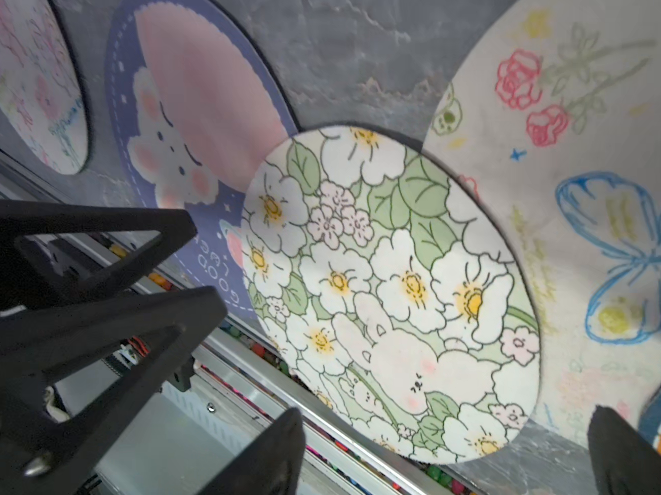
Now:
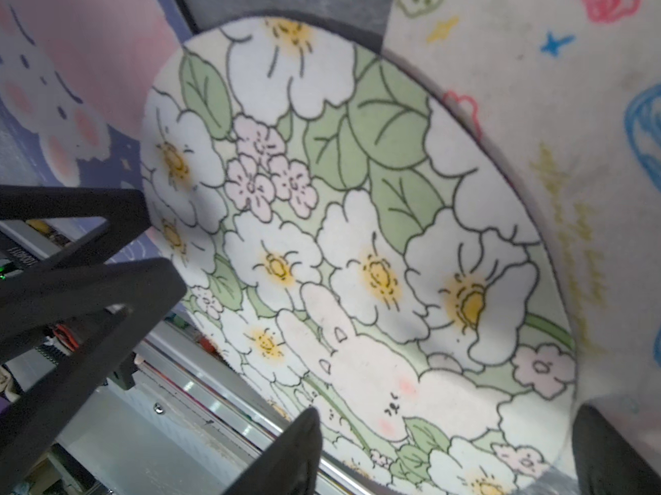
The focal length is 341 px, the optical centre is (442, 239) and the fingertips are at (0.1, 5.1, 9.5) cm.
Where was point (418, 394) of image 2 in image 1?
[436, 372]
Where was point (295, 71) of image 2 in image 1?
[366, 158]
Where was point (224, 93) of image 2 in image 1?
[316, 167]
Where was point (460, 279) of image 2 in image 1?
[466, 285]
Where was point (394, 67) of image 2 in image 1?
[428, 160]
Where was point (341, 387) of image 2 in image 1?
[378, 373]
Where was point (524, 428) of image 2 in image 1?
[509, 389]
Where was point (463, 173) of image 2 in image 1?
[468, 221]
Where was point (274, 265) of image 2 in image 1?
[335, 279]
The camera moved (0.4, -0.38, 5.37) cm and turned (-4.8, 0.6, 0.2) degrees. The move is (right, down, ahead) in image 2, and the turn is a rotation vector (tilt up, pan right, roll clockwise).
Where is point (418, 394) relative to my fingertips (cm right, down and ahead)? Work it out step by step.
In image 1: (436, 372)
Lens distortion: small
Without the rotation = (436, 372) rotated by (4.8, -0.6, -0.2) degrees = (433, 340)
Parallax in y = 340 − 394 = -54 px
Pixels from centre = 340 − 239 = 101 px
Depth = (focal length × move down − pixels from centre × move ahead) ÷ parallax = (341 × (-0.38) − 101 × 5.37) ÷ (-54) = (-129.58 − 542.37) ÷ (-54) = -671.95 ÷ (-54) = 12.4 cm
Right of the camera ≈ -0.9 cm
Down from the camera ≈ 5.3 cm
Offset = (right, down, depth) − fingertips = (-0.9, 5.3, 12.4) − (0.1, 5.1, 9.5) = (-1.0, 0.2, 2.9) cm
Between the fingers? no
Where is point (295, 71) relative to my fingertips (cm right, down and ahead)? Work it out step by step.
In image 1: (366, 158)
Lens distortion: small
Without the rotation = (366, 158) rotated by (4.8, -0.6, -0.2) degrees = (360, 127)
Parallax in x = 360 − 295 = 65 px
Pixels from centre = 360 − 442 = -82 px
Depth = (focal length × move right − pixels from centre × move ahead) ÷ parallax = (341 × 0.4 − (-82) × 5.37) ÷ 65 = (136.4 − (-440.34)) ÷ 65 = 576.74 ÷ 65 = 8.9 cm
Right of the camera ≈ -3.9 cm
Down from the camera ≈ -4.1 cm
Offset = (right, down, depth) − fingertips = (-3.9, -4.1, 8.9) − (0.1, 5.1, 9.5) = (-4.0, -9.2, -0.6) cm
Between the fingers? no
